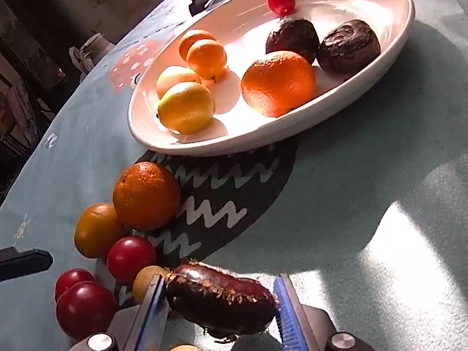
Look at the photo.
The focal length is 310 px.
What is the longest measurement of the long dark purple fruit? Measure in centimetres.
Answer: 3.9 centimetres
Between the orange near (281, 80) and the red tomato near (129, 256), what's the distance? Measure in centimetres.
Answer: 13.1 centimetres
